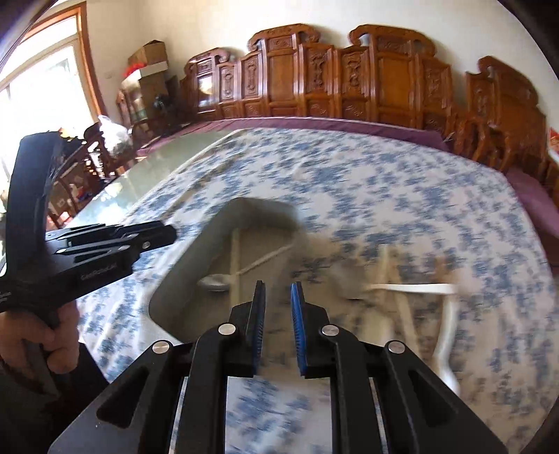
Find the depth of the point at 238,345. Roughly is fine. About 7 centimetres
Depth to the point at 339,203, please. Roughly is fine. About 36 centimetres
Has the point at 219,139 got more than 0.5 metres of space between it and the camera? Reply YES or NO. YES
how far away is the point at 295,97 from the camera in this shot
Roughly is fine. About 117 centimetres
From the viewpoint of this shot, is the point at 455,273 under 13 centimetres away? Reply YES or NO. NO
